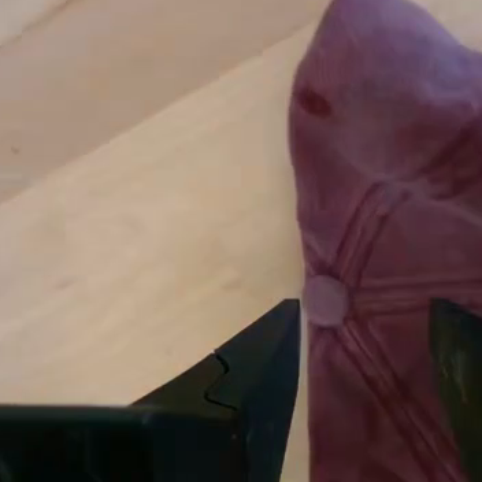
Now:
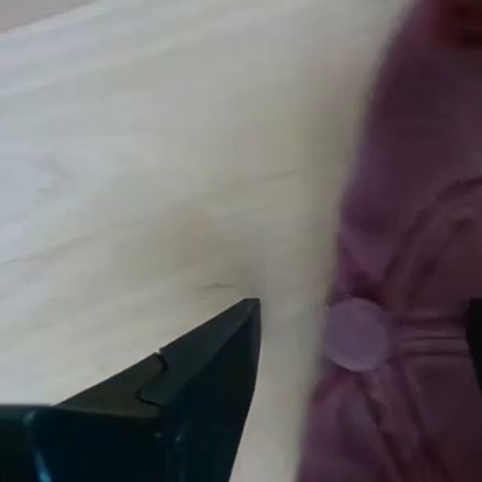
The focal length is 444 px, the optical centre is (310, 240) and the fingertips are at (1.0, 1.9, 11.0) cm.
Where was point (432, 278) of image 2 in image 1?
[371, 257]
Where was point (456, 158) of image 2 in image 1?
[360, 172]
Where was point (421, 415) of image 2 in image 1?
[389, 361]
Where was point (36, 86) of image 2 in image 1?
[118, 175]
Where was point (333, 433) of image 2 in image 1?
[325, 378]
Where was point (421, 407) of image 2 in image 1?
[388, 355]
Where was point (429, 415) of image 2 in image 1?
[395, 361]
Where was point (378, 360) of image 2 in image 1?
[340, 318]
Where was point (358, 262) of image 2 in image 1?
[317, 252]
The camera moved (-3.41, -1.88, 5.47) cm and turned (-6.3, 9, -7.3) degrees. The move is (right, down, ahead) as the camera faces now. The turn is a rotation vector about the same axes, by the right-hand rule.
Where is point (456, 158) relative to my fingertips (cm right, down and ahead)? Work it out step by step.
Same point in image 1: (360, 172)
Lens distortion: small
With the camera's turn undone = (360, 172) rotated by (6.3, -9, 7.3) degrees = (302, 124)
Shift in x = 302 − 456 = -154 px
Pixels from centre = 302 − 310 = -8 px
Depth = (focal length × move right − pixels from centre × move ahead) / shift = (444 × (-3.41) − (-8) × 5.47) / (-154) = (-1514.04 − (-43.76)) / (-154) = -1470.28 / (-154) = 9.5 cm
Right of the camera = (x − centre x) × depth / focal length = (456 − 310) × 9.5 / 444 = 3.1 cm
Down from the camera = (y − centre y) × depth / focal length = (158 − 240) × 9.5 / 444 = -1.8 cm
Offset = (right, down, depth) − fingertips = (3.1, -1.8, 9.5) − (1.0, 1.9, 11.0) = (2.1, -3.7, -1.5) cm
Between the fingers? no
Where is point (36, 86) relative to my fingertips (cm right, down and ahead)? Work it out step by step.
Same point in image 1: (118, 175)
Lens distortion: small
With the camera's turn undone = (118, 175) rotated by (6.3, -9, 7.3) degrees = (36, 84)
Shift in y = 84 − 86 = -2 px, too small to triangulate
Estimated depth ≈ 9.5 cm
Right of the camera = (x − centre x) × depth / focal length = (36 − 310) × 9.5 / 444 = -5.9 cm
Down from the camera = (y − centre y) × depth / focal length = (86 − 240) × 9.5 / 444 = -3.3 cm
Offset = (right, down, depth) − fingertips = (-5.9, -3.3, 9.5) − (1.0, 1.9, 11.0) = (-6.9, -5.2, -1.5) cm
Between the fingers? no
